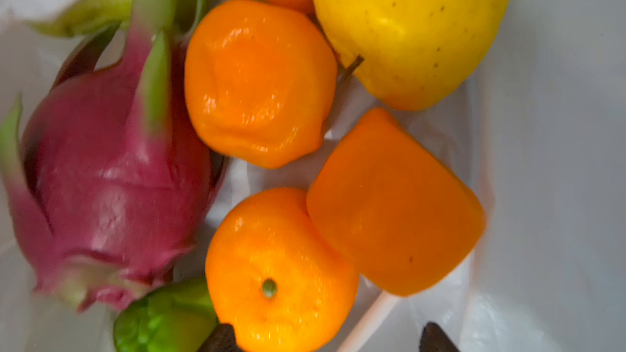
Prompt: If a scanner read the photo column by column starting from the left, which would it reach first: the yellow fruit at pixel (409, 4) or the dragon fruit at pixel (111, 178)? Return JSON.
Response: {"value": "the dragon fruit"}

Prompt: If a crop mistakenly cut the yellow fruit at pixel (409, 4) out of the photo, which half was kept, right or left? Return JSON.
Response: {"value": "left"}

